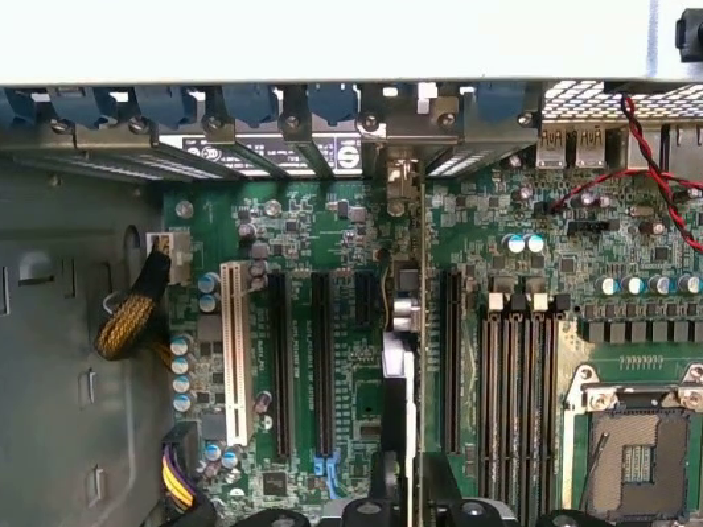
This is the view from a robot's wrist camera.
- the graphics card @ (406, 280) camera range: 0.186 metres
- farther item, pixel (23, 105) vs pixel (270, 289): Pixel (270, 289)
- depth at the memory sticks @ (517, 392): 0.252 metres
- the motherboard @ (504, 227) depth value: 0.247 metres
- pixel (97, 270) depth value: 0.206 metres
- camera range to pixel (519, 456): 0.253 metres
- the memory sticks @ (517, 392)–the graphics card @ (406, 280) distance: 0.107 metres
